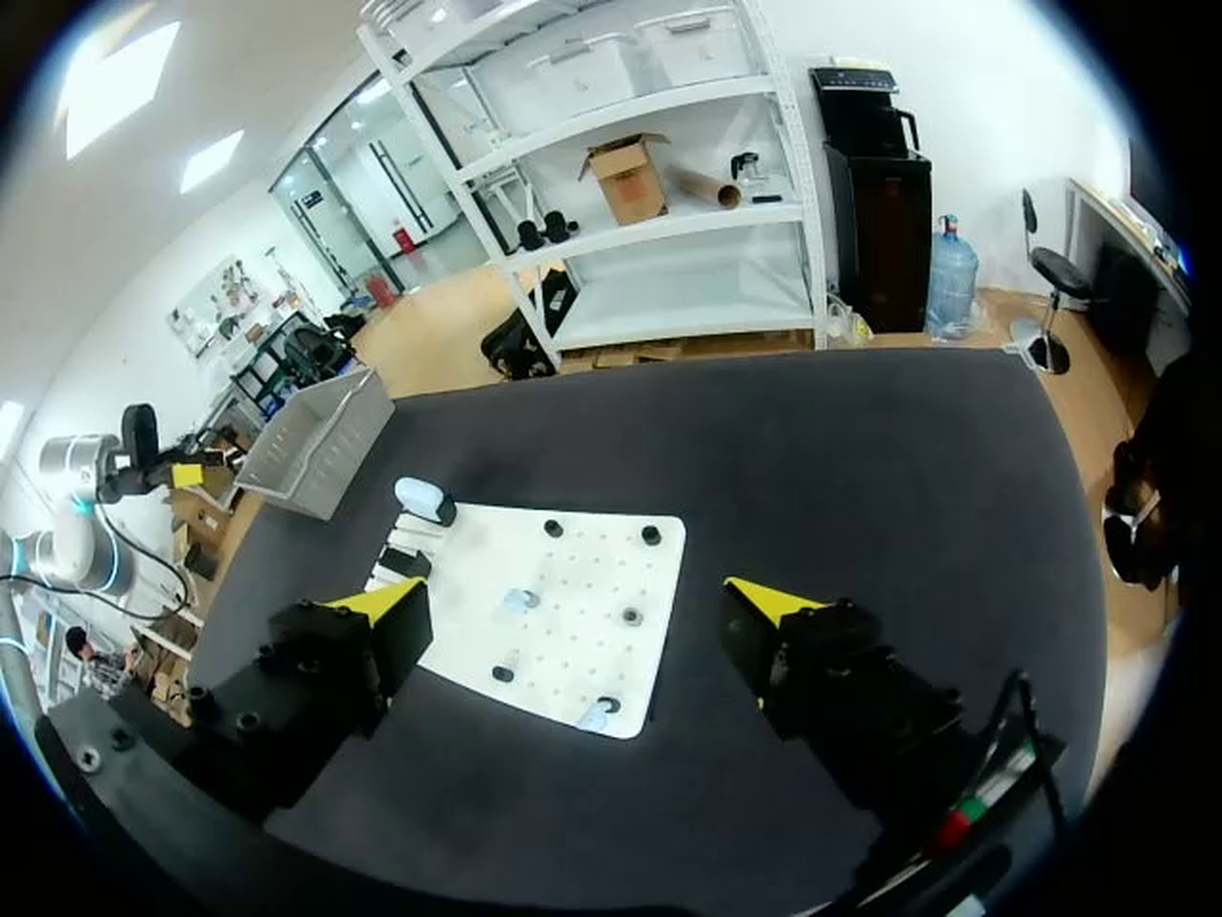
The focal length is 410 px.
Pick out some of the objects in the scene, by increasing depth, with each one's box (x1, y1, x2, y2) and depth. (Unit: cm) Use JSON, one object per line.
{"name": "light blue plastic part", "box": [577, 699, 613, 734], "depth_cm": 21.3}
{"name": "white pegboard", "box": [388, 504, 685, 739], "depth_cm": 26.8}
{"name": "light blue plastic part", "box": [502, 588, 540, 613], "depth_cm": 28.7}
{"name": "light blue plastic part", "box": [395, 478, 445, 522], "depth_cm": 33.9}
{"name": "gray plastic crate", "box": [237, 369, 393, 520], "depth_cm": 43.7}
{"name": "cardboard box", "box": [579, 134, 668, 225], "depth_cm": 102.0}
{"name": "cardboard tube", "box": [670, 168, 741, 210], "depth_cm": 106.0}
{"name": "white metal shelf", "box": [504, 201, 804, 271], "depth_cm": 109.8}
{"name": "white metal shelf", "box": [556, 266, 813, 352], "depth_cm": 144.6}

